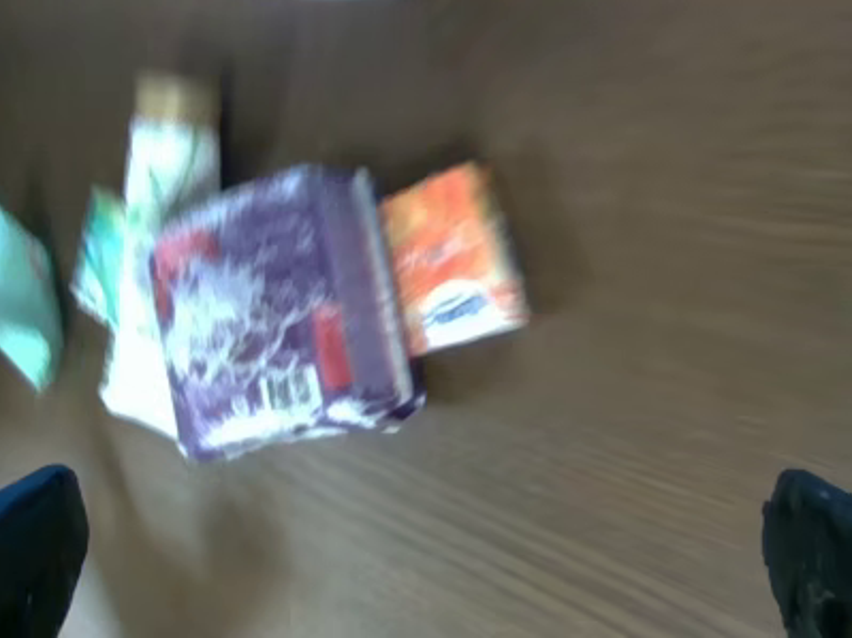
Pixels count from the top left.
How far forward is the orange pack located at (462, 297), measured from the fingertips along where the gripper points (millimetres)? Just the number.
200
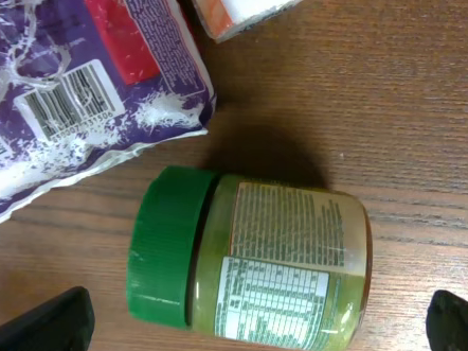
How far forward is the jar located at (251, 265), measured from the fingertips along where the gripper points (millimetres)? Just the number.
22
